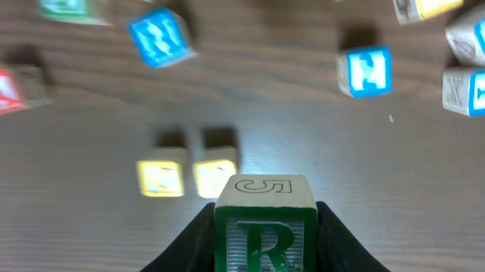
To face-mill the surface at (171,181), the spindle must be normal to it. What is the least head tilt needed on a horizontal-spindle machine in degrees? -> 89
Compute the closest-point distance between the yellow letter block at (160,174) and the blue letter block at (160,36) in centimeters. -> 7.0
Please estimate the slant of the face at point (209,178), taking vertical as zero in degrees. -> 87
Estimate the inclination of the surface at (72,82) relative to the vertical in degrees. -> 90
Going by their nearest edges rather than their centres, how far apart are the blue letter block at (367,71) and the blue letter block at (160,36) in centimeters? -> 10.7
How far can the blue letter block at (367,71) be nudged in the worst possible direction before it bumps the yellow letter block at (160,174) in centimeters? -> 13.4
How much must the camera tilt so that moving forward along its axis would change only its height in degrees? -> 18
